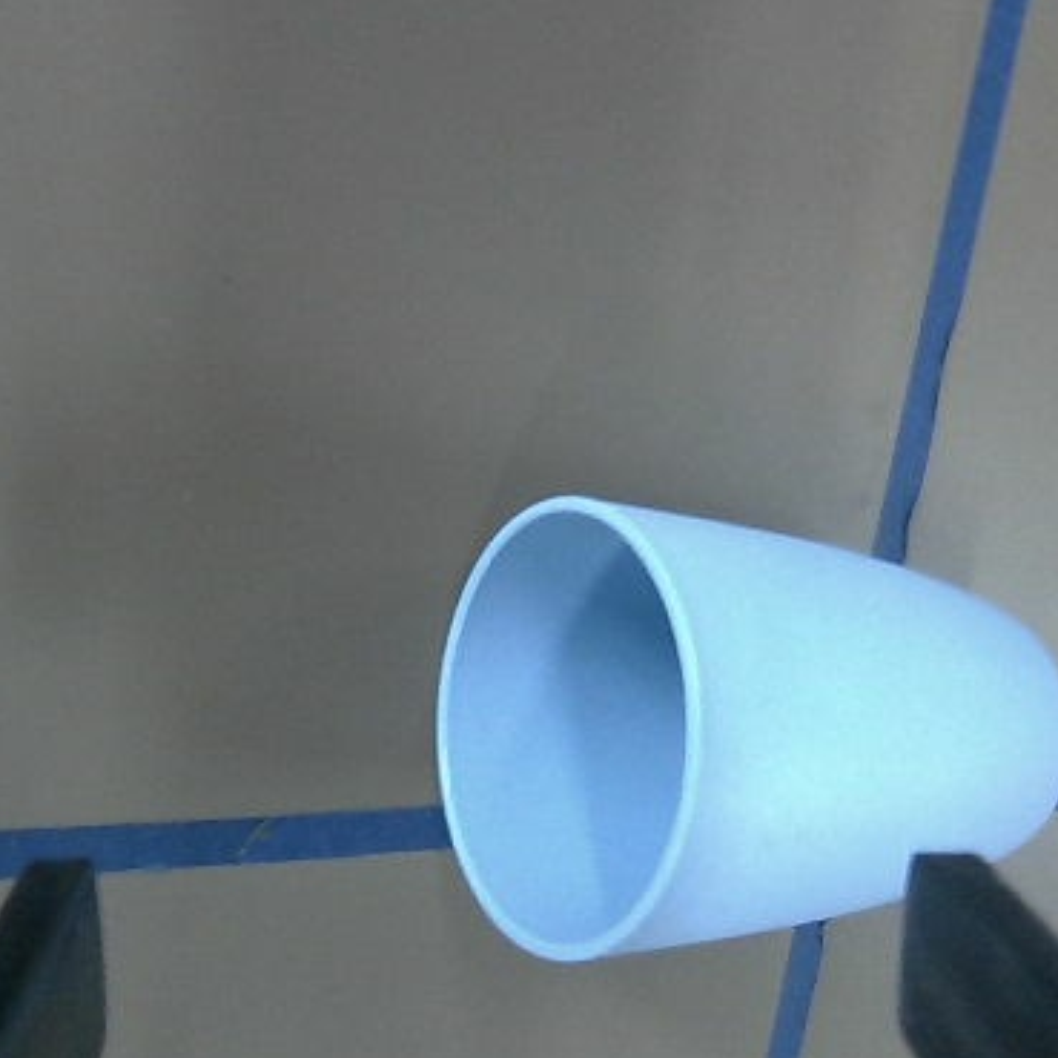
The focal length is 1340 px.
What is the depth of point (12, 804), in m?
0.247
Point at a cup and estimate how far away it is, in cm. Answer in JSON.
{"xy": [712, 726], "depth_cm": 20.1}
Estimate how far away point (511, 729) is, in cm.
26.4
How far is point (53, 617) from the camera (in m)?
0.241
